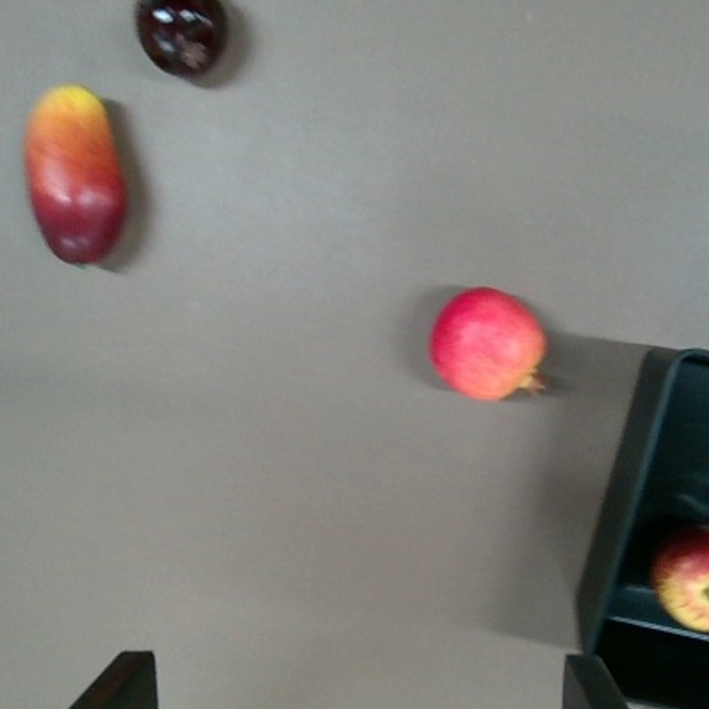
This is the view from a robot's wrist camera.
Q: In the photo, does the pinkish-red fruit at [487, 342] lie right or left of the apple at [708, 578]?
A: left
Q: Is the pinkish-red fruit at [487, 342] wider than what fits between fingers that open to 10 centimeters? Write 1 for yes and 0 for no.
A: 0
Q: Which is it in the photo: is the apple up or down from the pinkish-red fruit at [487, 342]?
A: down
